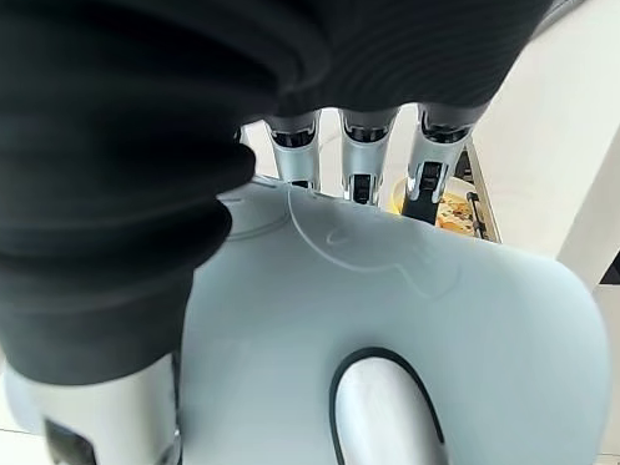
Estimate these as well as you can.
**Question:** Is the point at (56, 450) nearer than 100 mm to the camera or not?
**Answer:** yes

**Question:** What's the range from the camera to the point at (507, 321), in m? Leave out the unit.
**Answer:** 0.105

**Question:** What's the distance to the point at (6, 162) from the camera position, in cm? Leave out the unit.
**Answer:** 5.0

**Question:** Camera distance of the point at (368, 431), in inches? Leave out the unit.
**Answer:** 3.2

